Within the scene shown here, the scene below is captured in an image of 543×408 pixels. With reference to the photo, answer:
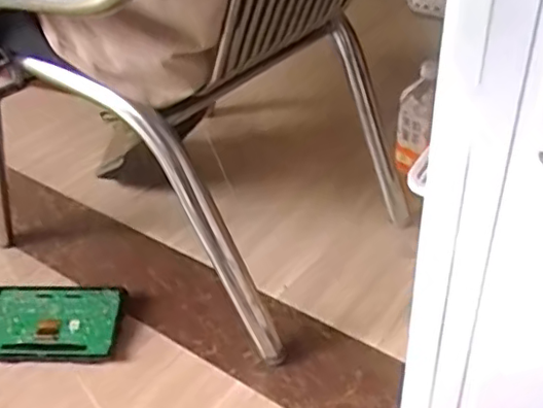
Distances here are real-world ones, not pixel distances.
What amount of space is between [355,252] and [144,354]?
376mm

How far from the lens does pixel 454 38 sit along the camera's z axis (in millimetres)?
296

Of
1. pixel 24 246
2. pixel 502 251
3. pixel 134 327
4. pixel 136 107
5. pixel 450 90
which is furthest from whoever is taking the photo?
pixel 24 246

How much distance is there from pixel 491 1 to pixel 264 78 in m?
1.177

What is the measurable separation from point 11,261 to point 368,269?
2.057 feet

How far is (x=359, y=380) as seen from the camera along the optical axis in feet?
2.828

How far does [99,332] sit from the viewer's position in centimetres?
93.8

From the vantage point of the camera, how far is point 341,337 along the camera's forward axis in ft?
3.041

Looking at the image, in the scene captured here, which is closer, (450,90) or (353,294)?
(450,90)

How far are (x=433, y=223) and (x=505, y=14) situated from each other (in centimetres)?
13.2

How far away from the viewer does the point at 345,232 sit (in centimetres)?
110.1

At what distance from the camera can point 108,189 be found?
1.254 metres

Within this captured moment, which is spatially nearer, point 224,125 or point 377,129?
point 377,129

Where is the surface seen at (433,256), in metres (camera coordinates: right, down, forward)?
(0.098, 0.031, 0.384)

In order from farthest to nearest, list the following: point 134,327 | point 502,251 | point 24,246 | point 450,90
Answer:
point 24,246, point 134,327, point 502,251, point 450,90

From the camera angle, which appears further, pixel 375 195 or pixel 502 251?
pixel 375 195

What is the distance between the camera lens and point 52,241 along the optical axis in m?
1.145

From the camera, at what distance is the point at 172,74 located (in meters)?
0.697

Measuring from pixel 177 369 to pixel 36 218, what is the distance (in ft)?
1.611

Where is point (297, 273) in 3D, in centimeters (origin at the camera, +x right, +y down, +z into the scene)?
(4.3, 11.3, 103.3)

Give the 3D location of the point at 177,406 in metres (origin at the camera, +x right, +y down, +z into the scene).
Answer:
(-0.126, 0.270, 0.849)

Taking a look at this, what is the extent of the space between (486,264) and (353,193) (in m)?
0.838

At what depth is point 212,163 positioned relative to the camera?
1.192m
